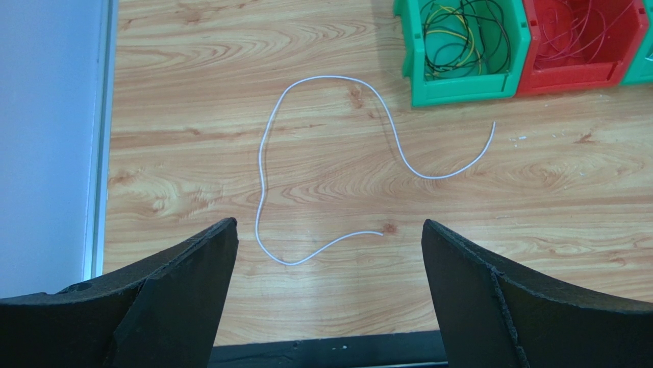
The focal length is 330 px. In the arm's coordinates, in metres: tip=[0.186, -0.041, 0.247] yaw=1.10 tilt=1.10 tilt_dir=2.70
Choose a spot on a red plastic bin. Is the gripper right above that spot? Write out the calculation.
Red plastic bin: at (583, 47)
Spot straight below the gripper: (341, 250)
Offset right in the picture ≈ 0.299 m
Offset up in the picture ≈ 0.249 m
Picture right, in the arm's axes = (cos(yaw), sin(yaw)) = (cos(1.10), sin(1.10)) = (0.454, 0.891)
Picture up, in the arm's axes = (-sin(yaw), cos(yaw)) = (-0.891, 0.454)
Move = offset right * picture right + offset up * picture up = 0.299 * (0.454, 0.891) + 0.249 * (-0.891, 0.454) = (-0.086, 0.379) m
Target = tip + move = (0.186, -0.041) + (-0.086, 0.379) = (0.100, 0.338) m
Distance to move = sqrt((-0.086)^2 + 0.379^2) = 0.389 m
Lined up (within 0.02 m)? 0.389 >= 0.02, so no
